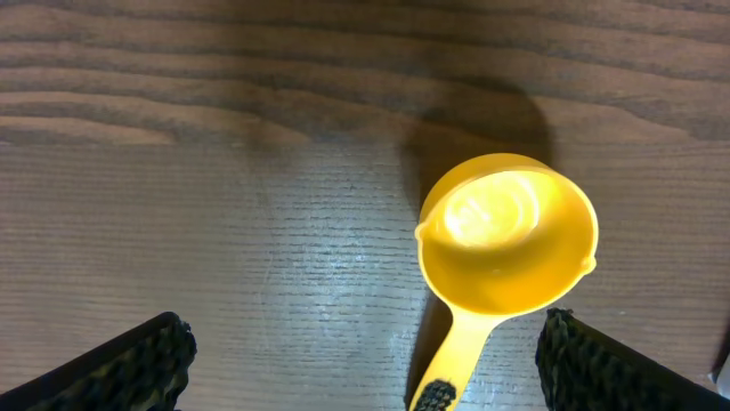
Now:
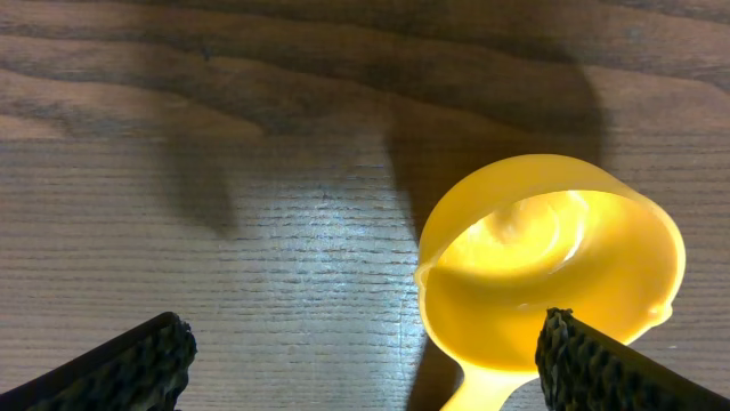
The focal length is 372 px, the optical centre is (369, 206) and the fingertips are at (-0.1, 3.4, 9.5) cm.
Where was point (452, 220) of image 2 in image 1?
[440, 196]
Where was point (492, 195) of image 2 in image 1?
[467, 178]
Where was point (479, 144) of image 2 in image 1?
[463, 150]
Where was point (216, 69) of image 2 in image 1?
[281, 97]
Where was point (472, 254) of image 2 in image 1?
[460, 228]
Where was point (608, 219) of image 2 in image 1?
[553, 202]
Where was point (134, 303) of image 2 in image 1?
[205, 269]
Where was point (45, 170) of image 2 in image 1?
[156, 166]
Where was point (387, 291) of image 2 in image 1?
[396, 261]
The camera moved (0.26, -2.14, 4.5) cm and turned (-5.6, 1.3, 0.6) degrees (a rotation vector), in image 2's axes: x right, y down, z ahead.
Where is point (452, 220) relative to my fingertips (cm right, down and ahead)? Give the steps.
Same point in image 1: (440, 196)
Lens distortion: small
Corrected for the turn = (440, 196) rotated by (5.6, -1.3, -0.6) degrees = (431, 159)
Shift in y = 159 - 220 = -61 px
Pixels from centre = 159 - 206 = -47 px
Depth = (focal length · move down - pixels from centre · move ahead) / shift = (372 · (-2.14) - (-47) · 4.5) / (-61) = (-796.08 - (-211.5)) / (-61) = -584.58 / (-61) = 9.6 cm
Right of the camera = (x - centre x) · depth / focal length = (452 - 369) · 9.6 / 372 = 2.1 cm
Down from the camera = (y - centre y) · depth / focal length = (220 - 206) · 9.6 / 372 = 0.4 cm
From the fingertips = (right, down, depth) - fingertips = (2.1, 0.4, 9.6) - (-0.1, 3.4, 9.5) = (2.2, -3.0, 0.1) cm
Would the fingertips close on that exact spot? no
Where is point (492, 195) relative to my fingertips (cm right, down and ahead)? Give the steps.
Same point in image 1: (467, 178)
Lens distortion: small
Corrected for the turn = (467, 178) rotated by (5.6, -1.3, -0.6) degrees = (459, 140)
Shift in y = 140 - 195 = -55 px
Pixels from centre = 140 - 206 = -66 px
Depth = (focal length · move down - pixels from centre · move ahead) / shift = (372 · (-2.14) - (-66) · 4.5) / (-55) = (-796.08 - (-297)) / (-55) = -499.08 / (-55) = 9.1 cm
Right of the camera = (x - centre x) · depth / focal length = (492 - 369) · 9.1 / 372 = 3.0 cm
Down from the camera = (y - centre y) · depth / focal length = (195 - 206) · 9.1 / 372 = -0.3 cm
From the fingertips = (right, down, depth) - fingertips = (3.0, -0.3, 9.1) - (-0.1, 3.4, 9.5) = (3.1, -3.7, -0.4) cm
Would the fingertips close on that exact spot? no
